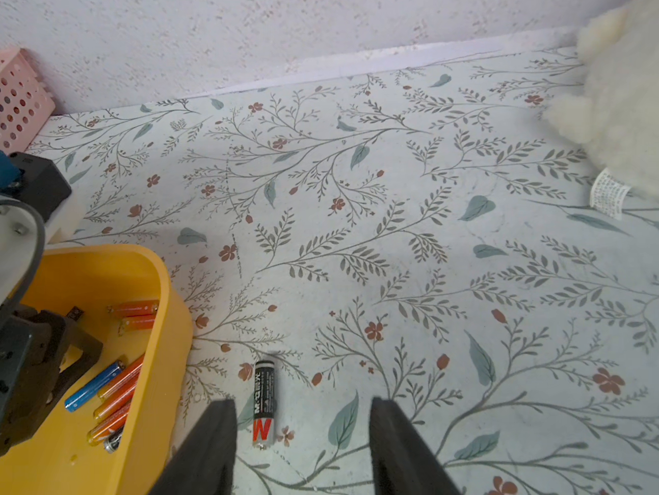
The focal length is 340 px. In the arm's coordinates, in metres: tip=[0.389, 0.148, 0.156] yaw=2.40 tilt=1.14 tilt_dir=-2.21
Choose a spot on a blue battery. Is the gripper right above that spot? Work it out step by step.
Blue battery: at (113, 369)
Where the gripper would land: (353, 472)
Offset right in the picture ≈ -0.173 m
Offset up in the picture ≈ 0.060 m
Picture right, in the arm's axes = (cos(yaw), sin(yaw)) = (cos(2.40), sin(2.40)) = (-0.737, 0.675)
Picture up, in the arm's axes = (-sin(yaw), cos(yaw)) = (-0.675, -0.737)
Move = offset right * picture right + offset up * picture up = -0.173 * (-0.737, 0.675) + 0.060 * (-0.675, -0.737) = (0.087, -0.161) m
New position = tip + move = (0.389, 0.148) + (0.087, -0.161) = (0.476, -0.013) m
Distance to move = sqrt(0.087^2 + (-0.161)^2) = 0.183 m
Lined up (within 0.02 m)? 0.183 >= 0.02, so no
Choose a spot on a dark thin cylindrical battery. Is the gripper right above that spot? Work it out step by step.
Dark thin cylindrical battery: at (263, 435)
Where the gripper would land: (353, 472)
Offset right in the picture ≈ -0.054 m
Offset up in the picture ≈ 0.018 m
Picture right, in the arm's axes = (cos(yaw), sin(yaw)) = (cos(2.40), sin(2.40)) = (-0.737, 0.675)
Picture up, in the arm's axes = (-sin(yaw), cos(yaw)) = (-0.675, -0.737)
Move = offset right * picture right + offset up * picture up = -0.054 * (-0.737, 0.675) + 0.018 * (-0.675, -0.737) = (0.028, -0.050) m
New position = tip + move = (0.389, 0.148) + (0.028, -0.050) = (0.417, 0.098) m
Distance to move = sqrt(0.028^2 + (-0.050)^2) = 0.057 m
Lined up (within 0.02 m)? 0.057 >= 0.02, so no
